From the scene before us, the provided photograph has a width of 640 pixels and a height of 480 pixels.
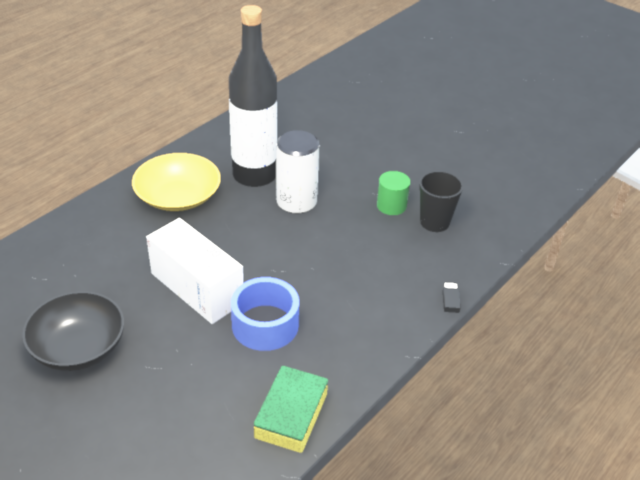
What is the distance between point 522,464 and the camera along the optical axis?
6.789ft

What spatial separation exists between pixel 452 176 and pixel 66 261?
606 millimetres

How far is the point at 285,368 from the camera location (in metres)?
1.08

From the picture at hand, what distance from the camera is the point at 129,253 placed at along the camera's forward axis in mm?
1271

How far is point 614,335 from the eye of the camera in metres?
2.40

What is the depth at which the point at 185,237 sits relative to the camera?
3.909 ft

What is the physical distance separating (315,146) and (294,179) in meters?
0.06

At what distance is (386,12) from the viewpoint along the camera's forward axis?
12.497ft

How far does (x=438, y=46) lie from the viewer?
177.3 centimetres

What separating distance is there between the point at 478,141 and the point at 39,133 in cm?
200.1

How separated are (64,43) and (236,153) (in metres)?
2.43

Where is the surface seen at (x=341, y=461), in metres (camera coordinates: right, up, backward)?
(0.053, -0.545, -2.058)

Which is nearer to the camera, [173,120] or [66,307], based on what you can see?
[66,307]

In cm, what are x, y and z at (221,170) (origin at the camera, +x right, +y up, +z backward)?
(-16.8, 11.9, -143.1)

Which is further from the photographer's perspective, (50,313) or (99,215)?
(99,215)

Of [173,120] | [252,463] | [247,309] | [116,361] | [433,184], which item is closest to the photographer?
[252,463]

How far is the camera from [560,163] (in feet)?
4.85
